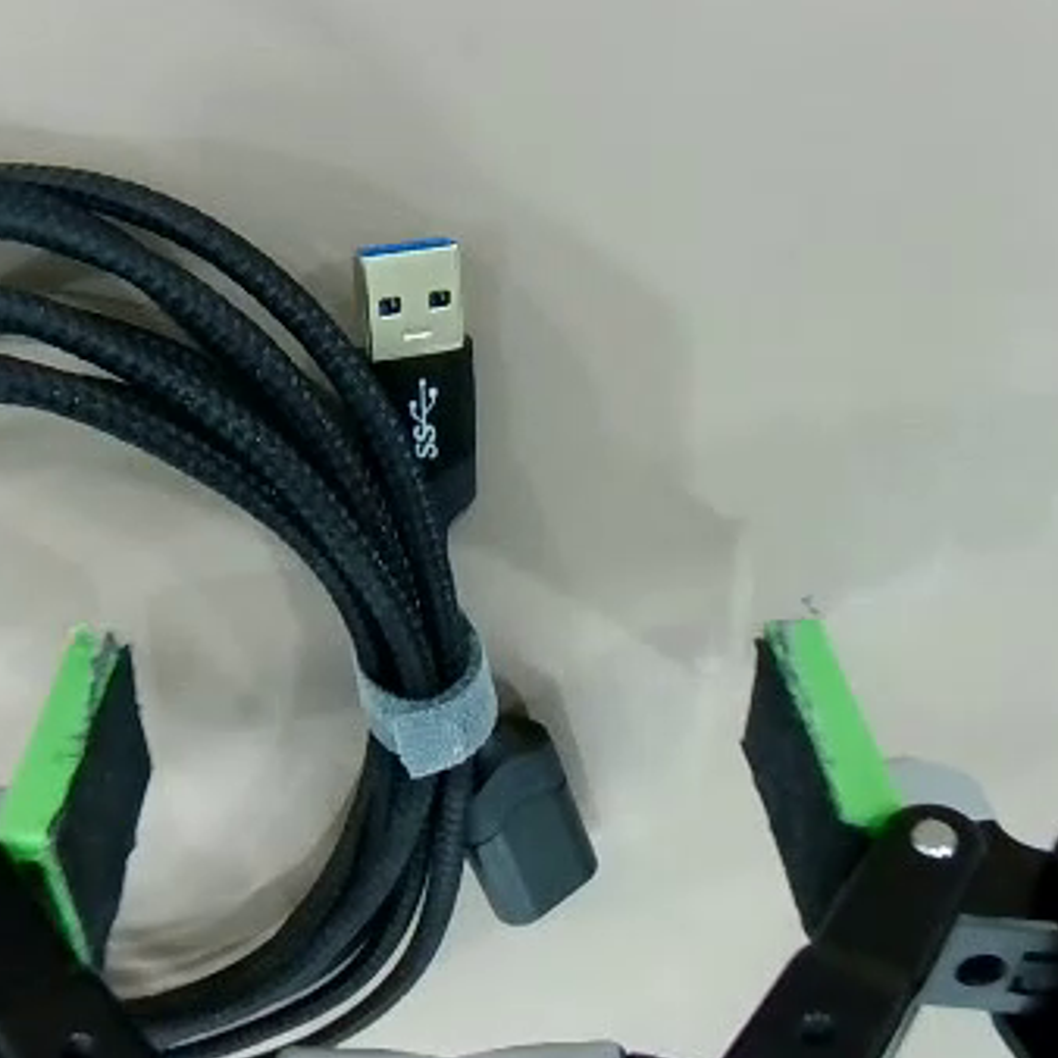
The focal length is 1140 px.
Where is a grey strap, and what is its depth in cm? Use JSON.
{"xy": [430, 715], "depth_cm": 12.9}
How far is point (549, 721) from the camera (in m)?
0.16
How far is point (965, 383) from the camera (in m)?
0.14
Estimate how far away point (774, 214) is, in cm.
13.4
